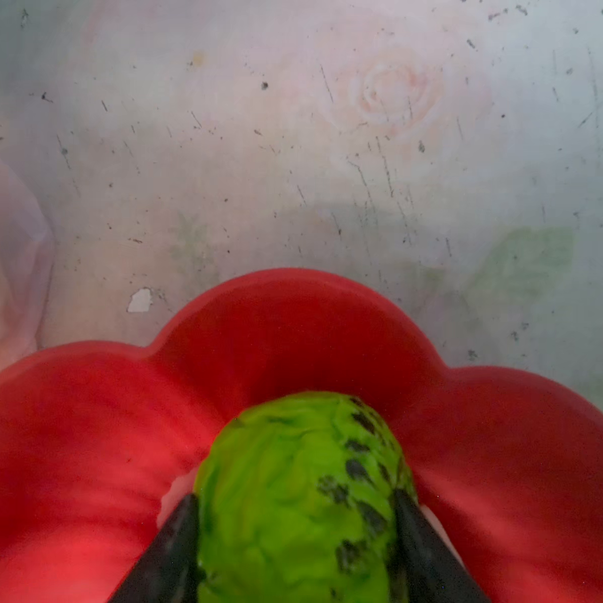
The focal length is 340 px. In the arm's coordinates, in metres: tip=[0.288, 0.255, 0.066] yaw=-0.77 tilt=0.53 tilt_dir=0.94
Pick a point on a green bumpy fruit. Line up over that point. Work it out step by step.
Green bumpy fruit: at (300, 496)
Going straight down, the gripper lands at: (286, 509)
Offset right in the picture ≈ 0.005 m
Offset up in the picture ≈ 0.012 m
Picture right, in the arm's axes = (cos(yaw), sin(yaw)) = (cos(-0.77), sin(-0.77)) = (0.718, -0.696)
Picture up, in the arm's axes = (-sin(yaw), cos(yaw)) = (0.696, 0.718)
Move = offset right × picture right + offset up × picture up = 0.005 × (0.718, -0.696) + 0.012 × (0.696, 0.718) = (0.012, 0.005) m
Goal = tip + move = (0.288, 0.255) + (0.012, 0.005) = (0.300, 0.260) m
Distance to move = √(0.012² + 0.005²) = 0.013 m
Lined up to begin with (within 0.02 m)? 0.013 < 0.02, so yes
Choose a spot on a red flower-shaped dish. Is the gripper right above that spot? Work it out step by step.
Red flower-shaped dish: at (62, 443)
Going straight down, the gripper lands at: (286, 509)
Offset right in the picture ≈ -0.078 m
Offset up in the picture ≈ 0.010 m
Picture right, in the arm's axes = (cos(yaw), sin(yaw)) = (cos(-0.77), sin(-0.77)) = (0.718, -0.696)
Picture up, in the arm's axes = (-sin(yaw), cos(yaw)) = (0.696, 0.718)
Move = offset right × picture right + offset up × picture up = -0.078 × (0.718, -0.696) + 0.010 × (0.696, 0.718) = (-0.049, 0.061) m
Goal = tip + move = (0.288, 0.255) + (-0.049, 0.061) = (0.239, 0.316) m
Distance to move = √((-0.049)² + 0.061²) = 0.078 m
Lined up (within 0.02 m)? 0.078 ≥ 0.02, so no
